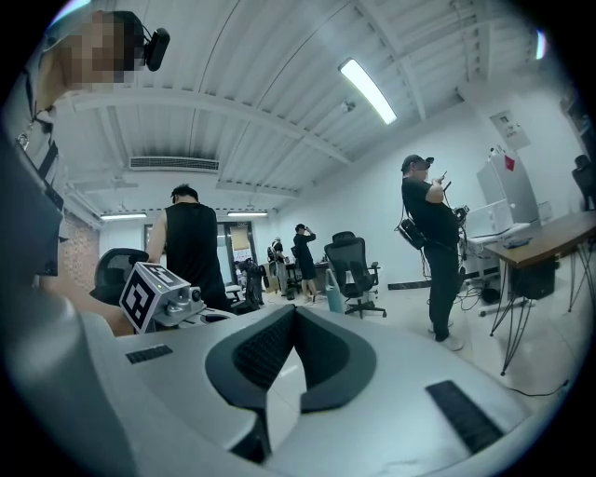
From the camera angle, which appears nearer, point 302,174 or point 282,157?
point 282,157

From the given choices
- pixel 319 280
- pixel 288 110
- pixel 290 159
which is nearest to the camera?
pixel 288 110

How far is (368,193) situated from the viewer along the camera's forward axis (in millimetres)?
2526

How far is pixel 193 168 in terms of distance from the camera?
5.677 ft

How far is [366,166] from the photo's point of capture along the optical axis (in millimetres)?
2479

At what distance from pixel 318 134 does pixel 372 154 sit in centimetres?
116.8

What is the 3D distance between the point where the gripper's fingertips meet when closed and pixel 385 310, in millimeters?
2030

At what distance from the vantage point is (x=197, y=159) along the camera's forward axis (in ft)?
5.622

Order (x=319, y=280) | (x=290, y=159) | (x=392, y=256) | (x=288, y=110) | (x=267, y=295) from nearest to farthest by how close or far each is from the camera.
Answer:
(x=288, y=110), (x=392, y=256), (x=290, y=159), (x=319, y=280), (x=267, y=295)

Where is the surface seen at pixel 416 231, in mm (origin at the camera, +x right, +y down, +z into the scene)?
(909, -41, 842)

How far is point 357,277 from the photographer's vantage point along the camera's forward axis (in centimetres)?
156.0

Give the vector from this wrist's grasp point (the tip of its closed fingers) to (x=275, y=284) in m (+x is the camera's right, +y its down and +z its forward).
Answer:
(-0.546, 1.397, 4.040)

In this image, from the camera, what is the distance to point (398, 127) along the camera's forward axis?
1.843m

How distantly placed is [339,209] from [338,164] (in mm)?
1047

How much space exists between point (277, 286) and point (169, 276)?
4.279m

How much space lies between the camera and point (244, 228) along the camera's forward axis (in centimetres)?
475.9

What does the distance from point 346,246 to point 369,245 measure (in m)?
1.289

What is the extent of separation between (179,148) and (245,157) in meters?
1.124

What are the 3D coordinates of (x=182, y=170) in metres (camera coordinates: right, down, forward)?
(-1.715, -1.021, 1.718)

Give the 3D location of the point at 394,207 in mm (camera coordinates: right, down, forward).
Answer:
(1796, -530, 2162)

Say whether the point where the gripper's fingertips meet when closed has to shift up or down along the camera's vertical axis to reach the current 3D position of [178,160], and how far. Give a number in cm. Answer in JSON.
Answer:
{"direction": "up", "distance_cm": 116.3}

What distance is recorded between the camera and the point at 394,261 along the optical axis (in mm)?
2206

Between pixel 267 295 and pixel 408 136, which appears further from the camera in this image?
pixel 267 295

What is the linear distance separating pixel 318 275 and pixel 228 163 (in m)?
2.977

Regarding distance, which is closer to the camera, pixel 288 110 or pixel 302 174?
pixel 288 110

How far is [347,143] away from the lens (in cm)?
231.8

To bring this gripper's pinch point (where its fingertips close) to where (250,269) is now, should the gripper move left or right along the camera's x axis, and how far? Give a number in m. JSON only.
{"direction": "left", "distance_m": 0.636}
